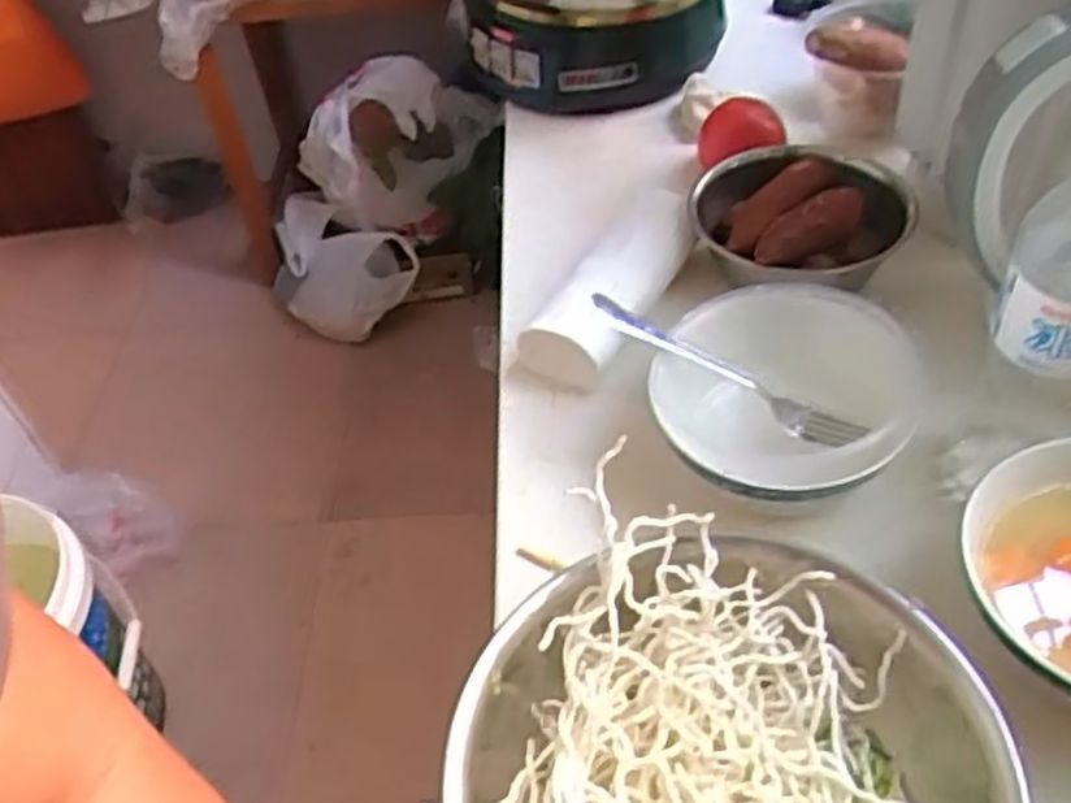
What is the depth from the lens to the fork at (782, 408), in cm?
56.7
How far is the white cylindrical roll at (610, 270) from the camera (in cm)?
68.7
